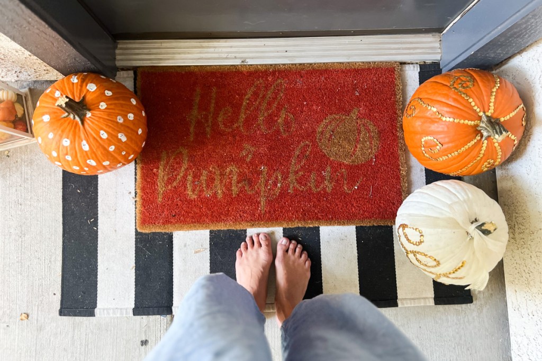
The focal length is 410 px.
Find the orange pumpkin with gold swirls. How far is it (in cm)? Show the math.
Location: (463, 121)
Endpoints: (405, 136), (524, 108)
Size in the image = √((524 - 405)² + (136 - 108)²) = 122 px
Actual size ≈ 28.9 cm
Distance = focal length × actual size / size in the image = 410 × 28.9 / 122 = 97.1 cm
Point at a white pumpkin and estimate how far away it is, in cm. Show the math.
Location: (452, 232)
Endpoints: (405, 200), (497, 262)
Size in the image = √((497 - 405)² + (262 - 200)²) = 111 px
Actual size ≈ 26.2 cm
Distance = focal length × actual size / size in the image = 410 × 26.2 / 111 = 96.8 cm
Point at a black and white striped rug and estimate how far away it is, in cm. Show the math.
Location: (189, 256)
Endpoints: (62, 252), (469, 292)
Size in the image = √((469 - 62)² + (292 - 252)²) = 409 px
Actual size ≈ 113.3 cm
Distance = focal length × actual size / size in the image = 410 × 113.3 / 409 = 113.6 cm
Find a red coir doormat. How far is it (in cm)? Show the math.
Location: (269, 145)
Endpoints: (141, 154), (402, 139)
Size in the image = √((402 - 141)² + (154 - 139)²) = 261 px
Actual size ≈ 72.8 cm
Distance = focal length × actual size / size in the image = 410 × 72.8 / 261 = 114.4 cm
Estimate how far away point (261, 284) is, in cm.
110.3
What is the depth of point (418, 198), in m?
0.99
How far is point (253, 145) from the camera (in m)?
1.14
